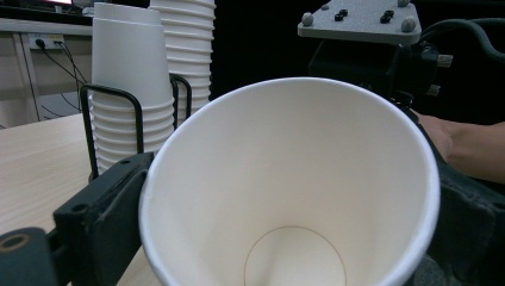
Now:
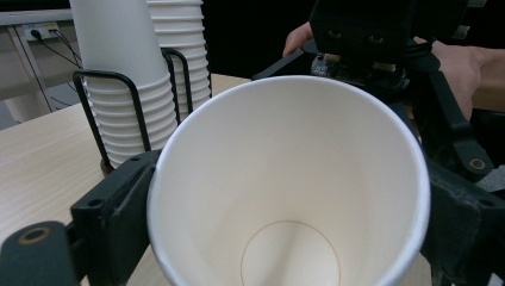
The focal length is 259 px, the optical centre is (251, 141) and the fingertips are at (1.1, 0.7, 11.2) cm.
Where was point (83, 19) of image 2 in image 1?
[104, 38]
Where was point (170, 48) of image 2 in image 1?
[178, 75]
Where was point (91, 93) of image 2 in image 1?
[94, 107]
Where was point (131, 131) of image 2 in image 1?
[128, 149]
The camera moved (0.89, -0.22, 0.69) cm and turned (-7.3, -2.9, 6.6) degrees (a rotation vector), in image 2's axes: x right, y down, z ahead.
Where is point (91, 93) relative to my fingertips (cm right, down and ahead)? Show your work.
In image 1: (94, 107)
Lens distortion: small
With the camera's turn undone = (94, 107) rotated by (7.3, 2.9, -6.6) degrees = (104, 92)
Shift in x = 104 - 91 = 13 px
Pixels from centre = 104 - 251 = -147 px
Depth = (focal length · move right - pixels from centre · move ahead) / shift = (259 · 0.89 - (-147) · 0.69) / 13 = (230.51 - (-101.43)) / 13 = 331.94 / 13 = 25.5 cm
Right of the camera ≈ -15.9 cm
Down from the camera ≈ -4.8 cm
Offset = (right, down, depth) - fingertips = (-15.9, -4.8, 25.5) - (1.1, 0.7, 11.2) = (-17.0, -5.5, 14.3) cm
Between the fingers? no
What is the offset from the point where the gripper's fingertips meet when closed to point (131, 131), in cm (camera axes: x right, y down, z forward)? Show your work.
In image 1: (128, 149)
Lens distortion: small
With the camera's turn undone = (128, 149) rotated by (7.3, 2.9, -6.6) degrees = (143, 129)
Shift in x = 143 - 131 = 12 px
Pixels from centre = 143 - 251 = -108 px
Depth = (focal length · move right - pixels from centre · move ahead) / shift = (259 · 0.89 - (-108) · 0.69) / 12 = (230.51 - (-74.52)) / 12 = 305.03 / 12 = 25.4 cm
Right of the camera = (x - centre x) · depth / focal length = (131 - 251) · 25.4 / 259 = -11.8 cm
Down from the camera = (y - centre y) · depth / focal length = (131 - 141) · 25.4 / 259 = -1.0 cm
Offset = (right, down, depth) - fingertips = (-11.8, -1.0, 25.4) - (1.1, 0.7, 11.2) = (-12.9, -1.7, 14.2) cm
Between the fingers? no
